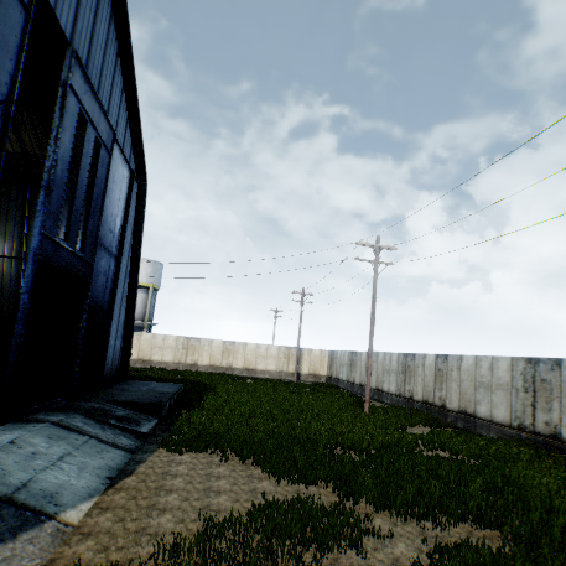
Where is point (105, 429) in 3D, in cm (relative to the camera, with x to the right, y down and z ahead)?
(-523, 439, 1179)

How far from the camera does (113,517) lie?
678 cm

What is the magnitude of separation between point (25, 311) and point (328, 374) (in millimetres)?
36076

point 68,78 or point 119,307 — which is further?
point 119,307

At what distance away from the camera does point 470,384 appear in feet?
61.7

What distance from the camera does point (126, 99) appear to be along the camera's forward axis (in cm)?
1810

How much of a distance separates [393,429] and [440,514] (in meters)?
9.48

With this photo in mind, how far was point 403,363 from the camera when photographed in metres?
26.1

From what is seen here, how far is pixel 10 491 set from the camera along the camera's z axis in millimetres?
6633

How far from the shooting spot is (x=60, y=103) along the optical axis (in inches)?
463

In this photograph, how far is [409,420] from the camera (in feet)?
62.7

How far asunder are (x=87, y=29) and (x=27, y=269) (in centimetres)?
812

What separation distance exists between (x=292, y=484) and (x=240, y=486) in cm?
126

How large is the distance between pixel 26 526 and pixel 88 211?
11255 mm

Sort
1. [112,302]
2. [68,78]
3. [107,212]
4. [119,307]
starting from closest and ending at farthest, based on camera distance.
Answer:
[68,78] → [107,212] → [112,302] → [119,307]

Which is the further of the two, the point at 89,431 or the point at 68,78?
the point at 68,78

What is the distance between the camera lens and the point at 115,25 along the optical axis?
15816mm

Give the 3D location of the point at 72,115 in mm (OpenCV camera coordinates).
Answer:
(-6307, -4975, 12467)

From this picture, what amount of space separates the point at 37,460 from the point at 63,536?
2731 millimetres

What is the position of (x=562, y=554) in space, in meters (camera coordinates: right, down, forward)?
(4.65, 4.52, 6.18)

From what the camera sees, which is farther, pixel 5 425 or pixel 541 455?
pixel 541 455

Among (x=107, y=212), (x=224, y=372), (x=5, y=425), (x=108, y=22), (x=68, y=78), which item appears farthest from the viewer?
(x=224, y=372)

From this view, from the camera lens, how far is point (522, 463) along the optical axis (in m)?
11.7
